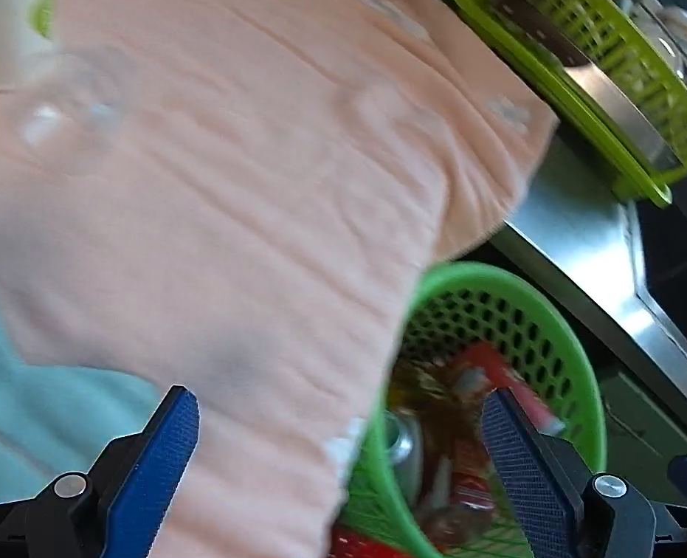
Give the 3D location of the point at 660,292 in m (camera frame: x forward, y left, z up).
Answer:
(0.499, -0.419, -0.019)

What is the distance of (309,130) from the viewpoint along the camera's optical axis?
289 millimetres

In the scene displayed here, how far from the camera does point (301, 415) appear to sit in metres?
0.209

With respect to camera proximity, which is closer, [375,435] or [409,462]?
[375,435]

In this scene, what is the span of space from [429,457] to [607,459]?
0.437 meters

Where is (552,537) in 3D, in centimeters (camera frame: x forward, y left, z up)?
(7.0, -4.0, -4.9)

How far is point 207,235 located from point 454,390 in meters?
0.291

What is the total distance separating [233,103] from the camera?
26.8 centimetres

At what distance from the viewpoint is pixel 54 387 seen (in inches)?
6.30

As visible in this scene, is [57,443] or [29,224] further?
[29,224]

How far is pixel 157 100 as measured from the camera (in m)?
0.242

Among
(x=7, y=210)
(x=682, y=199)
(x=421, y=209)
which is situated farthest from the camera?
(x=682, y=199)

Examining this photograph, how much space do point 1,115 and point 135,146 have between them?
0.283 feet

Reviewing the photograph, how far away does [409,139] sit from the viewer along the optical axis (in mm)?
333

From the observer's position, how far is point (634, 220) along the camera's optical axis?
1.766ft

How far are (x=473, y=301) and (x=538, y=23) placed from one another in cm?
30.0

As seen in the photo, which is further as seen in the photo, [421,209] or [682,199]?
[682,199]

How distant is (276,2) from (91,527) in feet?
1.286

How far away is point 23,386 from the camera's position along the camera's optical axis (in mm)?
153

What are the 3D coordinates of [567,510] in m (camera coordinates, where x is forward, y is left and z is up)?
(0.068, -0.041, -0.042)

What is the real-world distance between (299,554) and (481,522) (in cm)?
24.2

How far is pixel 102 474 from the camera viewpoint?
0.249ft

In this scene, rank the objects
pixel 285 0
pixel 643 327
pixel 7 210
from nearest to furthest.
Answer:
pixel 7 210, pixel 285 0, pixel 643 327
